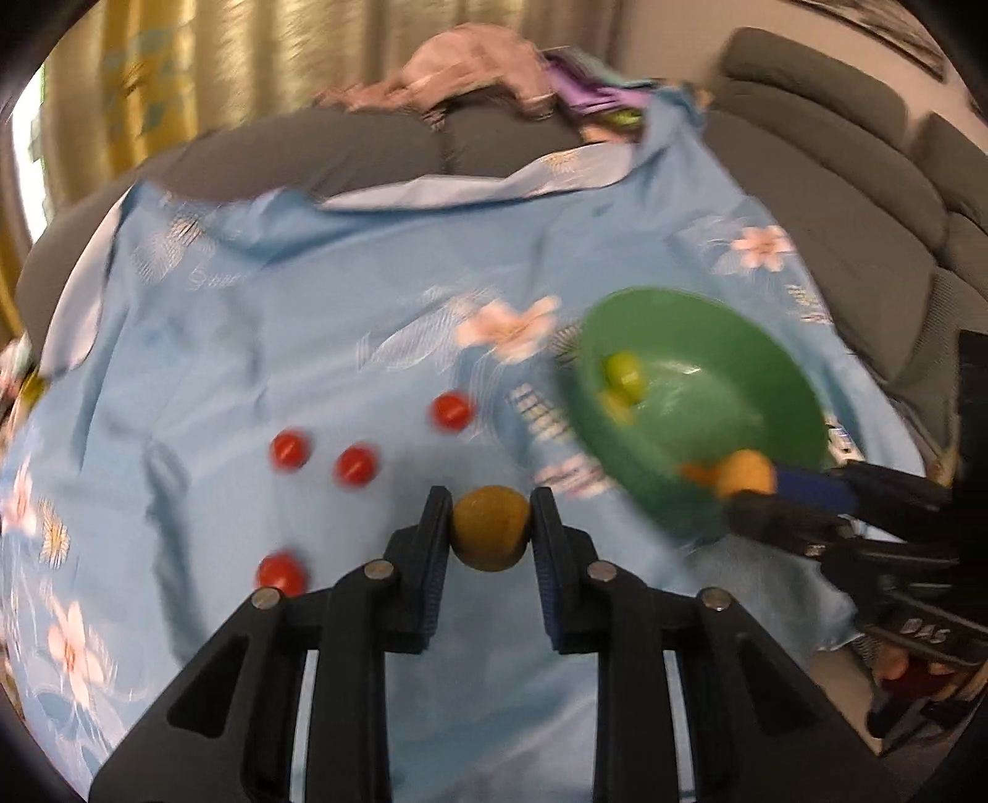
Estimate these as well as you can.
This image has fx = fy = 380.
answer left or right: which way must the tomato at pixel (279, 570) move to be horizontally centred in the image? right
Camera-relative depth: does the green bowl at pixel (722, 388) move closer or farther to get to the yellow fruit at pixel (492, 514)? closer
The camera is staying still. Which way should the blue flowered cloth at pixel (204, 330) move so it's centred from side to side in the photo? right
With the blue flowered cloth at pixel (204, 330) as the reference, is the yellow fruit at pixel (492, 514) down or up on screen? down
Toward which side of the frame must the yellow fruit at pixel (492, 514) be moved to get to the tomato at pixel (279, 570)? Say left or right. left
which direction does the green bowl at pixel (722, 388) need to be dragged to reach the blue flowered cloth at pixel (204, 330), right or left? left
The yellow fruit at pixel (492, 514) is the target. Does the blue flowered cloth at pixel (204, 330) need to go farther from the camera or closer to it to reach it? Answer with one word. closer
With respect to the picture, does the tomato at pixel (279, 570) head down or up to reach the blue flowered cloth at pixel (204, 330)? up
